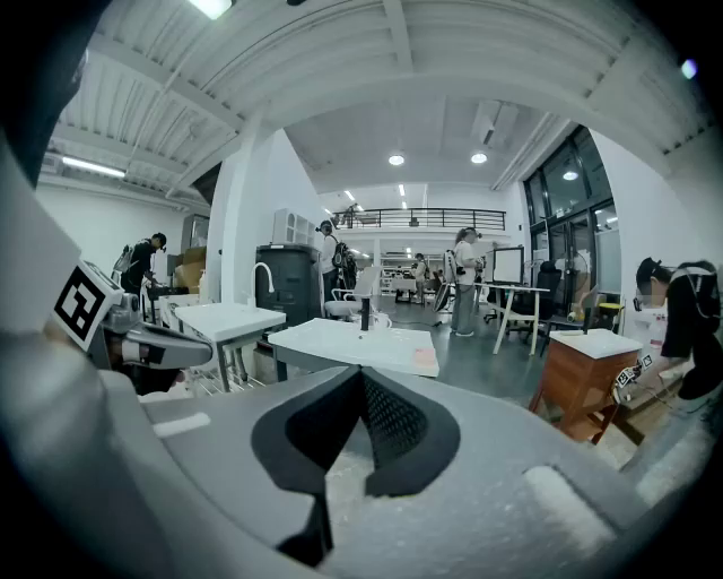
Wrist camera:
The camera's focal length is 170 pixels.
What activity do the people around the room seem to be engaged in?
Working at separate stations with wearable gear

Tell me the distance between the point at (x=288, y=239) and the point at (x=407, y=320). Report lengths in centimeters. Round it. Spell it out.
two hundred forty-eight centimetres

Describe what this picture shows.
A fisheye view past a gripper's dark jaws shows a large white indoor workspace with tables, a sink-like unit and several people standing at different spots.

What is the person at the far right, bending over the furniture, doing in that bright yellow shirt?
The shirt is black, not yellow; they're reaching down.

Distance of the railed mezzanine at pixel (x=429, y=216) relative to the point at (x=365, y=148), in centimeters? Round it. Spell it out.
three hundred twenty-three centimetres

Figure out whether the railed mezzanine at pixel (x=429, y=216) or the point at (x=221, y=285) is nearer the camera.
the point at (x=221, y=285)

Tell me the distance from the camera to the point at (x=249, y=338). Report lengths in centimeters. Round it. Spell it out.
eighty-one centimetres

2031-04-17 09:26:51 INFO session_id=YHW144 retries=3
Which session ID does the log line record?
YHW144

